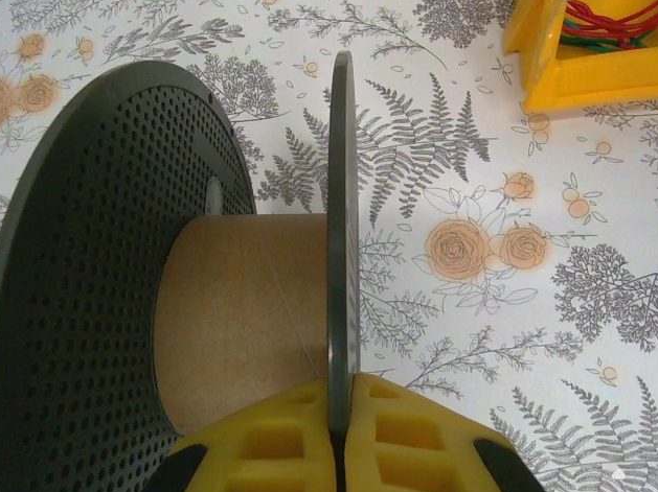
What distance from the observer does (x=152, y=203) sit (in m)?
0.128

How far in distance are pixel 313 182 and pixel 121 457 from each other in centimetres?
20.0

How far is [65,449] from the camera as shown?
0.306ft

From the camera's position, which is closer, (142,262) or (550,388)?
(142,262)

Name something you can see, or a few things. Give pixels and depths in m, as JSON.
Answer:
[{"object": "cardboard core", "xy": [244, 310], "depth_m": 0.120}, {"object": "black spool", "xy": [98, 258], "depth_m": 0.104}]

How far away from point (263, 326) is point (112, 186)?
0.056 metres

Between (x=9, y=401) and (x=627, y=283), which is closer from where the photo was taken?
(x=9, y=401)

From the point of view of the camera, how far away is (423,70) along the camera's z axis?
27.6 cm

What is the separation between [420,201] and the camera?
26.7 centimetres

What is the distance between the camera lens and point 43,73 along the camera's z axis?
1.017ft

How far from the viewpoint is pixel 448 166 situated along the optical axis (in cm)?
26.7

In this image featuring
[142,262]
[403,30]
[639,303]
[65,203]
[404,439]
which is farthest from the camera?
[403,30]

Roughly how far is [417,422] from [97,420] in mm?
82

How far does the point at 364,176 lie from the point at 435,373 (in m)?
0.135

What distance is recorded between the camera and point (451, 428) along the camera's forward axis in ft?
0.228

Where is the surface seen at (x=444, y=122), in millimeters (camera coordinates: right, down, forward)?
(77, -82, 271)

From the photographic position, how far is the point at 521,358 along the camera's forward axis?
0.249 metres

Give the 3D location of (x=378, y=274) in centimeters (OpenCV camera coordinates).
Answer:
(3.2, 1.8, 26.5)
